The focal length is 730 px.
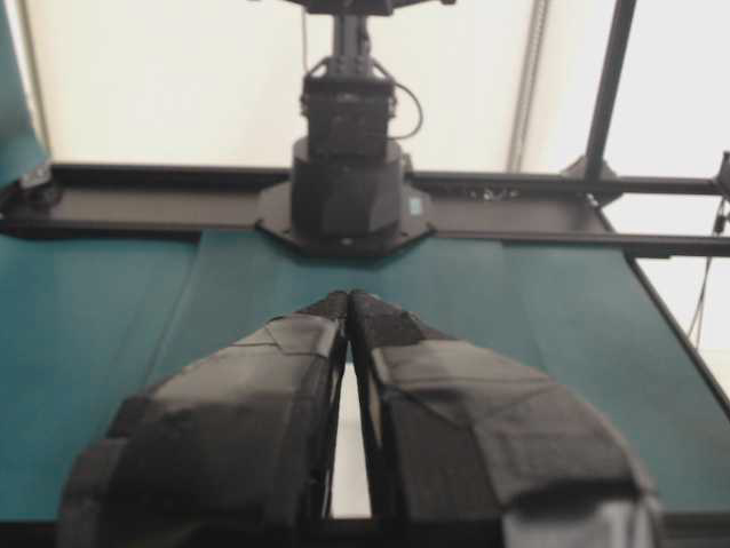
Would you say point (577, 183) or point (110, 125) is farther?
point (110, 125)

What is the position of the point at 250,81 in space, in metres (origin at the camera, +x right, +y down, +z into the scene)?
(-0.228, -0.381, 1.436)

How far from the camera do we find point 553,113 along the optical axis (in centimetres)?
140.3

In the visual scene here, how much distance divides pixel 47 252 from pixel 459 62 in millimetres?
870

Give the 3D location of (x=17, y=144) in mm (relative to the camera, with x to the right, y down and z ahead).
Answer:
(-406, -151, 840)

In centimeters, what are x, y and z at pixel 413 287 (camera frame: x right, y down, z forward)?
(4.9, 1.4, 73.3)

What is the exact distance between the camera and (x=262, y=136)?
4.867 feet

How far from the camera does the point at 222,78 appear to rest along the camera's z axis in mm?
1436

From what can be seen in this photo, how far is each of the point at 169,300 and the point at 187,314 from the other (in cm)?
4.4

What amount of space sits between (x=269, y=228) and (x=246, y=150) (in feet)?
2.475

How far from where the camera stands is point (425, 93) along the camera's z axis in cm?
139.7

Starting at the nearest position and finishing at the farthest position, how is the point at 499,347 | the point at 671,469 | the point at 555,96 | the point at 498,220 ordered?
the point at 671,469, the point at 499,347, the point at 498,220, the point at 555,96

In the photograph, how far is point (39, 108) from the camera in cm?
148.4

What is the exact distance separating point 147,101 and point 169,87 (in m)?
0.060

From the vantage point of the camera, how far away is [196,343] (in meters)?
0.632

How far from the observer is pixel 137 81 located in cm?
145.3

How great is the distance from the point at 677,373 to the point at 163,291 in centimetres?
48.4

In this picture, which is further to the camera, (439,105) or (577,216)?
(439,105)

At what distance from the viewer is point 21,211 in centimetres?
83.3

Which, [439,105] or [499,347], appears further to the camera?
[439,105]

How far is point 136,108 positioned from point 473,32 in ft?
2.264

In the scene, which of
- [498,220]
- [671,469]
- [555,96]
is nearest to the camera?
[671,469]

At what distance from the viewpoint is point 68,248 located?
2.592ft
